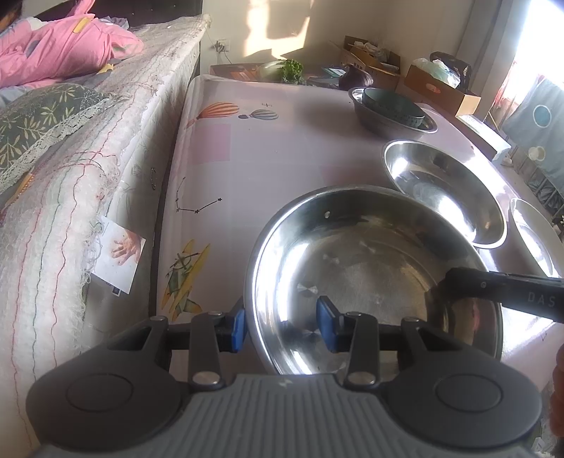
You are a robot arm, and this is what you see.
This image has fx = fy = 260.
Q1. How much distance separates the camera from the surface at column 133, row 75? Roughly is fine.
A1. 14 inches

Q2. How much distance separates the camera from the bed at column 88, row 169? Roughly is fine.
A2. 7 inches

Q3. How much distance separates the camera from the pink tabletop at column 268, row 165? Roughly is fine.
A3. 12 inches

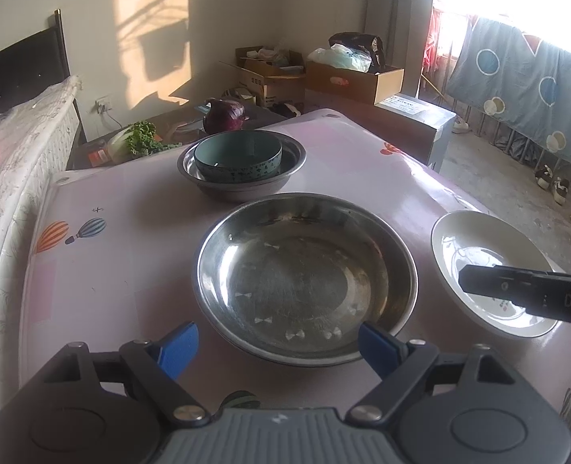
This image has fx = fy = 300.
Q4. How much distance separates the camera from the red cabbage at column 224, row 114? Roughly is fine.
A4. 25 inches

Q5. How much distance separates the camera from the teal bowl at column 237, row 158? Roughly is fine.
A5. 17 inches

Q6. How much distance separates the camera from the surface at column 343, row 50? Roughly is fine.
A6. 38 inches

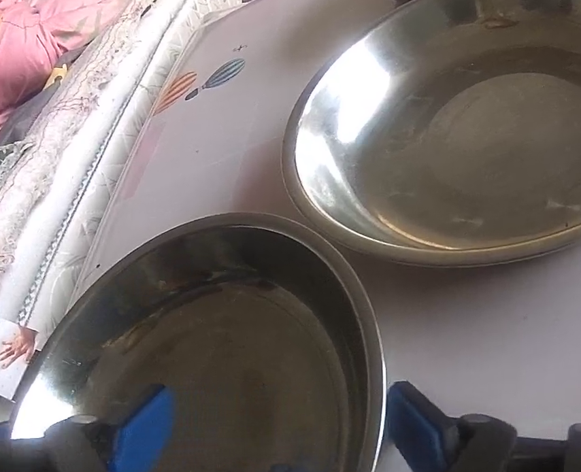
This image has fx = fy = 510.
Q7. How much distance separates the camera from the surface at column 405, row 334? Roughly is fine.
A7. 7 inches

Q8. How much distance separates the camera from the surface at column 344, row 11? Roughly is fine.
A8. 15 inches

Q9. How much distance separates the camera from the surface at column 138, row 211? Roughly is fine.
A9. 14 inches

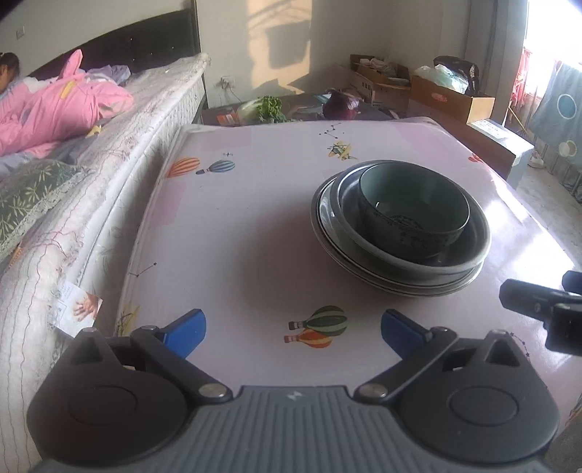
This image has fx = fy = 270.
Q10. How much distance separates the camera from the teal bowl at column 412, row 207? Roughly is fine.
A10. 11 inches

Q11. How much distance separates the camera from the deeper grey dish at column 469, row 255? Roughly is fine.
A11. 9 inches

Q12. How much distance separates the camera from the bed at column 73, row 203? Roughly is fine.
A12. 11 inches

